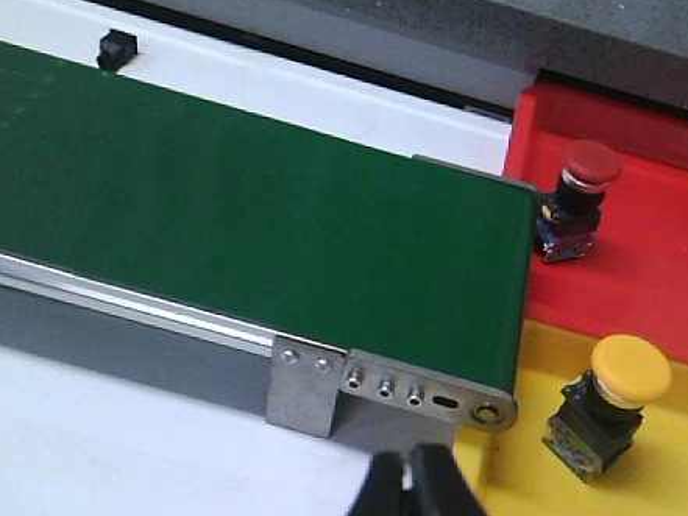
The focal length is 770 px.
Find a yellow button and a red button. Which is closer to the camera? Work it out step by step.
Yellow button: pixel (632, 368), depth ≈ 35.5 cm
Red button: pixel (593, 162), depth ≈ 46.3 cm
Depths: 35.5 < 46.3
Closer: yellow button
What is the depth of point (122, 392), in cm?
38.7
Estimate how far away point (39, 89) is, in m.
0.421
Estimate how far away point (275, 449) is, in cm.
38.2
